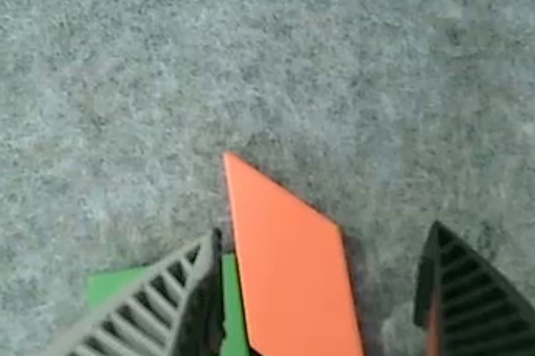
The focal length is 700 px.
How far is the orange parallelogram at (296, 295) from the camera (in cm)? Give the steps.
Real span: about 2.6 cm
Edges: (243, 305), (353, 285)
Span in the image = sqrt((353 - 243)^2 + (305 - 285)^2) = 112 px
Depth = focal length * real span / span in the image = 700 * 2.6 / 112 = 16.2 cm
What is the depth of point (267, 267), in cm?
16.4
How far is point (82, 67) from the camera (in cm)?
18.8
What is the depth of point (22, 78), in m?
0.187
